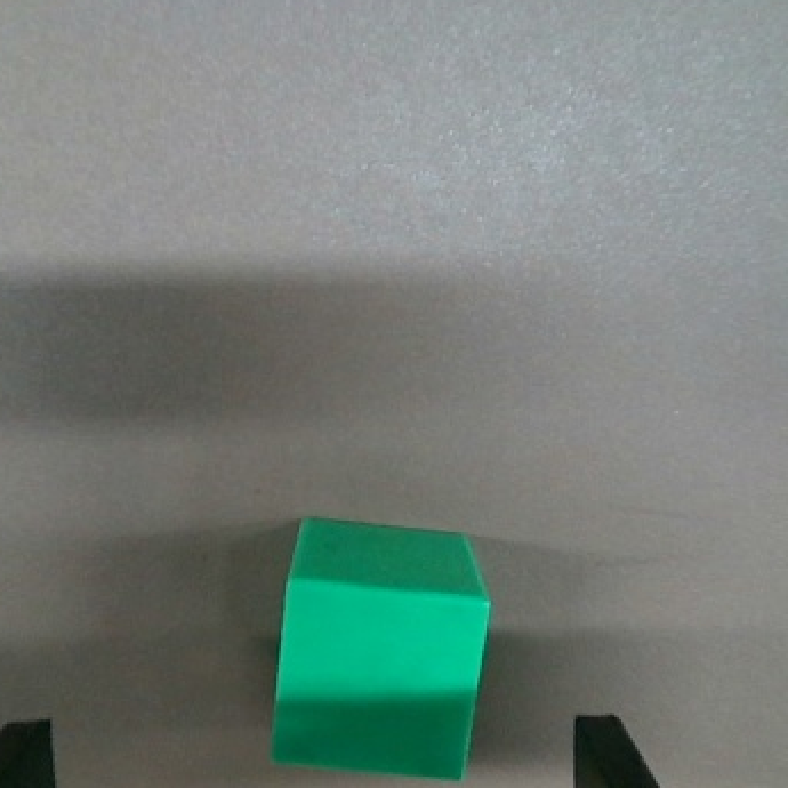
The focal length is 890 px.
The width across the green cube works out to 1.3 inches.
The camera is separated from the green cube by 5.6 inches.
